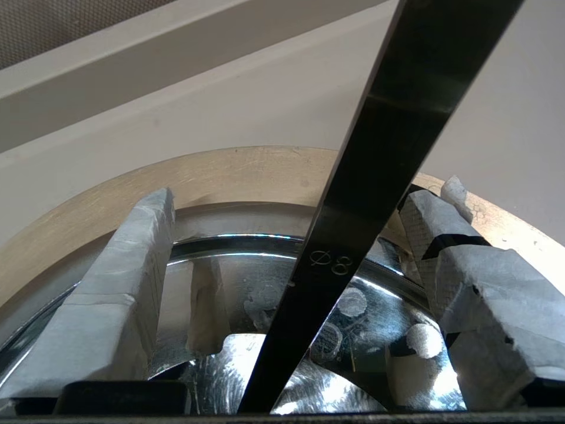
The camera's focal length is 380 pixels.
| the shiny lid seen at (231, 277) depth estimate | 13.5 cm |
| the spot at (353, 390) camera distance | 12.1 cm |
| greater camera distance (the spot at (402, 329), the spot at (108, 83)) | The spot at (108, 83) |
| viewer distance to the spot at (231, 394) | 12.0 cm |
| the spot at (302, 100) distance from viewpoint | 16.3 cm |
| point-to-point distance the shiny lid seen at (231, 277)–the spot at (108, 83) | 9.9 cm |
